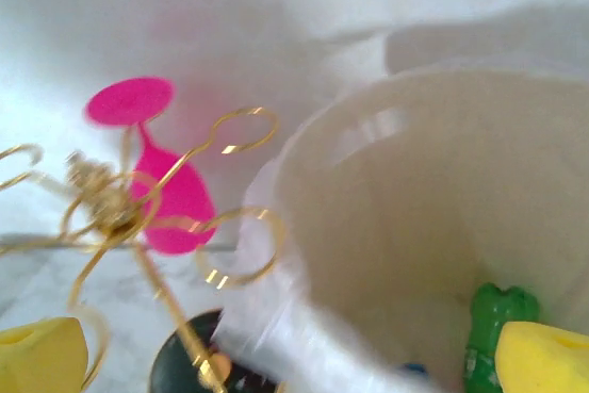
Question: If something struck the bin at (407, 198) on its left as seen in the photo, would the bin at (407, 198) move toward the edge or the middle of the frame?
[A] the edge [B] the middle
Answer: A

Question: Does moving the green bottle at (486, 331) to the image centre require decreasing its x-coordinate?
[A] yes [B] no
Answer: A

